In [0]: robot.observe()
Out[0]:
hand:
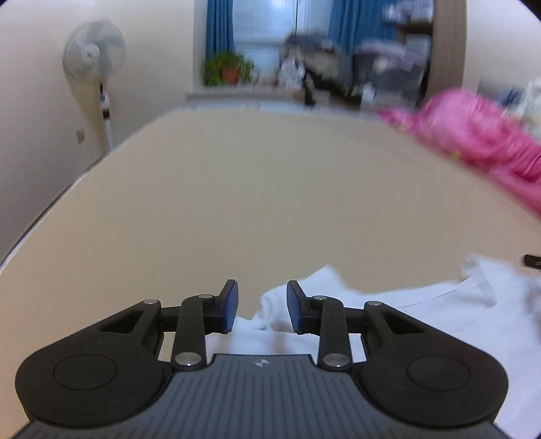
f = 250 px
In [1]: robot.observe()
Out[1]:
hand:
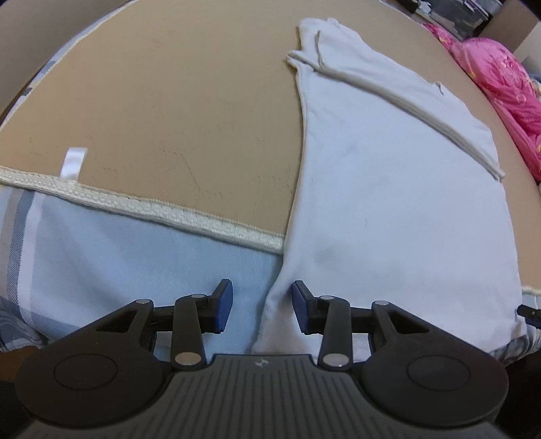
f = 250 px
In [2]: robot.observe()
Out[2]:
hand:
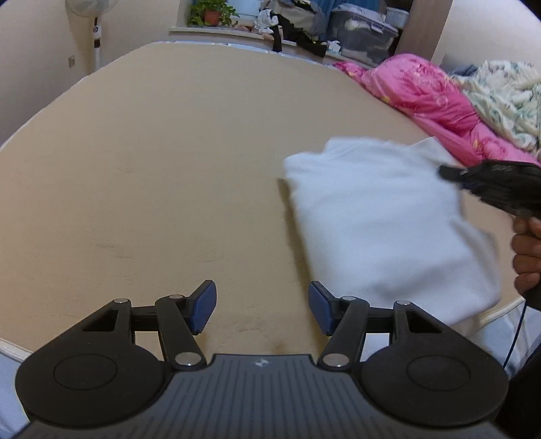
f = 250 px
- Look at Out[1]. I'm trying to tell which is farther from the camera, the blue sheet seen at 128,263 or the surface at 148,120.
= surface at 148,120
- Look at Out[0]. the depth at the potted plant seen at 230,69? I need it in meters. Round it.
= 1.69
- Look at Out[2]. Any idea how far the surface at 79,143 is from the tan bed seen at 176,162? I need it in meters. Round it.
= 0.20
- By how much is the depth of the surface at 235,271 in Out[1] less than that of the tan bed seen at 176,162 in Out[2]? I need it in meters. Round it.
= 0.17
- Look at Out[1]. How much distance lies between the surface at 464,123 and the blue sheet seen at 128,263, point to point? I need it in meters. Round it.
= 0.59
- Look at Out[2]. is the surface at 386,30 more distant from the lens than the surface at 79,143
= yes
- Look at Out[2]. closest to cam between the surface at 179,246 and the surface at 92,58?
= surface at 179,246
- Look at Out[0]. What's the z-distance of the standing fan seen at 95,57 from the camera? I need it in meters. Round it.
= 0.97
